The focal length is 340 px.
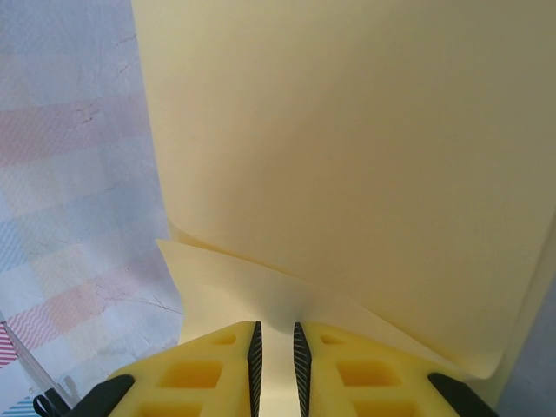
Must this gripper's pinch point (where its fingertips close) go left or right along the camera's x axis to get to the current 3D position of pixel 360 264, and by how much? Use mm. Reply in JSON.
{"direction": "right", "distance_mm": 17}

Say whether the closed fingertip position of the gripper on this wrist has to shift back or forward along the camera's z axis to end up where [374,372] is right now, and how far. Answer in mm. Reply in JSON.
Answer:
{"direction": "back", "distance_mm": 24}

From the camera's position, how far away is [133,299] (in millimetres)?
163

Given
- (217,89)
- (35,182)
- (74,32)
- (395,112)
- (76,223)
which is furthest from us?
(35,182)

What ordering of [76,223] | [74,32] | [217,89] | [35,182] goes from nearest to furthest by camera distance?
[217,89] → [74,32] → [76,223] → [35,182]

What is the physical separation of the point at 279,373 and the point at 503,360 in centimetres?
6.4

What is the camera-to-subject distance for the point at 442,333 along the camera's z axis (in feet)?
0.218

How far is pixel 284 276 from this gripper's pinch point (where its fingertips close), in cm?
1.9

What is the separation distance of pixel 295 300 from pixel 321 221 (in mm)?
25

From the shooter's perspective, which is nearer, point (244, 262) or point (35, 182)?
point (244, 262)

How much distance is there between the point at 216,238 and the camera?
0.332ft

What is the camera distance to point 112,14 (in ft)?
0.317

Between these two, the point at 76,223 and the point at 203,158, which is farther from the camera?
the point at 76,223

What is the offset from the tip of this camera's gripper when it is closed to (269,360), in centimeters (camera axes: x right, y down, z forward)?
(-0.3, 1.2, 1.3)

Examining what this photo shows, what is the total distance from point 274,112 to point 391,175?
0.028 meters

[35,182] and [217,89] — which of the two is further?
[35,182]

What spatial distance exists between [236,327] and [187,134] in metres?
0.053

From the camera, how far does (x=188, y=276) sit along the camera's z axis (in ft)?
0.381

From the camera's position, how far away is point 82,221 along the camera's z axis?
0.171 metres

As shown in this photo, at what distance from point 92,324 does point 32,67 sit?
0.526 ft

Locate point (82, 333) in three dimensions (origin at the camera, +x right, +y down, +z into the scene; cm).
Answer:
(-14.4, 9.2, 25.4)

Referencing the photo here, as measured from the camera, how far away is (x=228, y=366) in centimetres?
6.6

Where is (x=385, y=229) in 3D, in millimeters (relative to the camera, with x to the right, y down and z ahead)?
(22, 4, 66)

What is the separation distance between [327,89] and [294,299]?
0.052 metres

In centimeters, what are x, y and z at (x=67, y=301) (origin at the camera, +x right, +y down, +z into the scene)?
(-15.2, 6.7, 24.8)

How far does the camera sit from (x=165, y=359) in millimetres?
68

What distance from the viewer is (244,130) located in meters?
0.081
